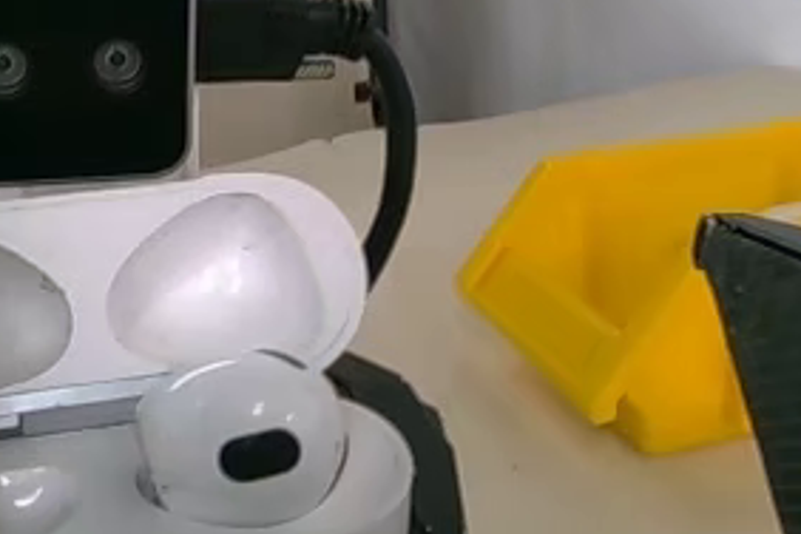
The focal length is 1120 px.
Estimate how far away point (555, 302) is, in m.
0.392
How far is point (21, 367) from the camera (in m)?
0.140
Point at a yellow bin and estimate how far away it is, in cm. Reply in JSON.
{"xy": [543, 257], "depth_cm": 45.0}
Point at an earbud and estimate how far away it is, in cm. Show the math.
Position in the image: (242, 436)
Edge pixels: (147, 455), (341, 427)
Size in the image = √((341 − 147)² + (455 − 427)²) = 196 px
True size ≈ 1.9 cm
Depth = focal length × true size ÷ size in the image = 1120 × 1.9 ÷ 196 = 10.9 cm
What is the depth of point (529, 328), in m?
0.401
